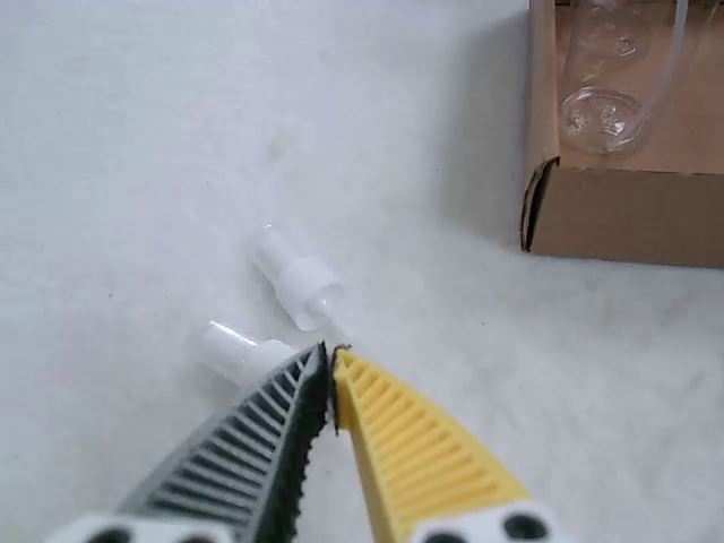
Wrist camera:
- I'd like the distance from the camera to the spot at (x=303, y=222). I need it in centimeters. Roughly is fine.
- 22cm
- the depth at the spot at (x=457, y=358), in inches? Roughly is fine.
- 7in
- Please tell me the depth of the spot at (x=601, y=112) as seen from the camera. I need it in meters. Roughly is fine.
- 0.23m
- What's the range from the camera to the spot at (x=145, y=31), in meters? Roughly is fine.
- 0.32m
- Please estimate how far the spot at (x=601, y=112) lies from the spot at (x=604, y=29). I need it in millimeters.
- 55mm
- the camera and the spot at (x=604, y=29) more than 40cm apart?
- no
